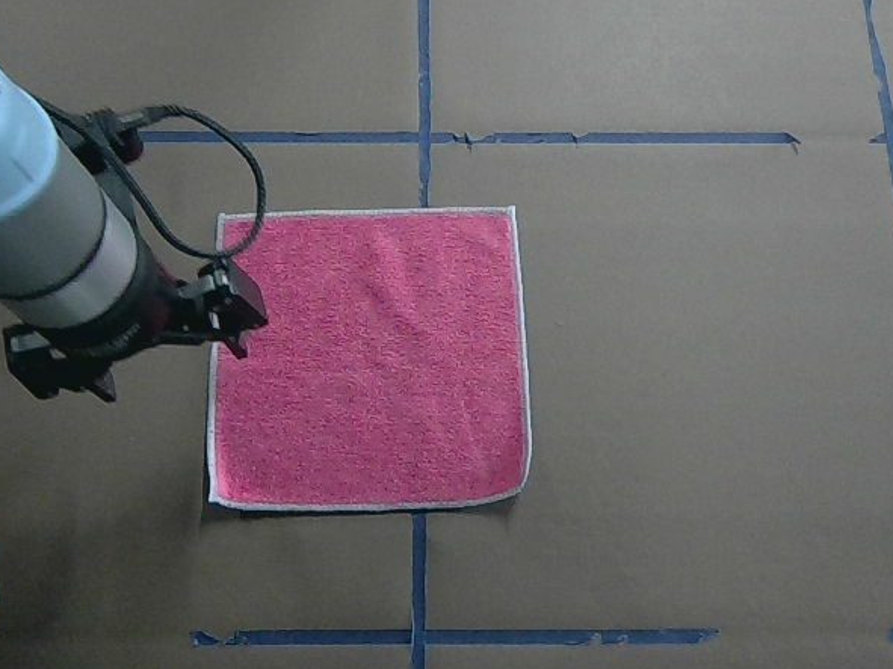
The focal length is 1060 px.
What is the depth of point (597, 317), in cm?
84.6
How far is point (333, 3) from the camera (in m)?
0.944
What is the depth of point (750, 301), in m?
0.853
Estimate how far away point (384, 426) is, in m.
0.808
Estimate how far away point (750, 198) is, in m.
0.886
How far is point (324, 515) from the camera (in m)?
0.786
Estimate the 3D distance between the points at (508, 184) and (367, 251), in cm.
13.2
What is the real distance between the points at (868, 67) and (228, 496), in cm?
65.1
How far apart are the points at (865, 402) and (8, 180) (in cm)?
65.2
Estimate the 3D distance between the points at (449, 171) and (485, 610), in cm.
35.2
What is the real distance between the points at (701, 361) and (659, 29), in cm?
30.4
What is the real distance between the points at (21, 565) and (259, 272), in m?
0.277
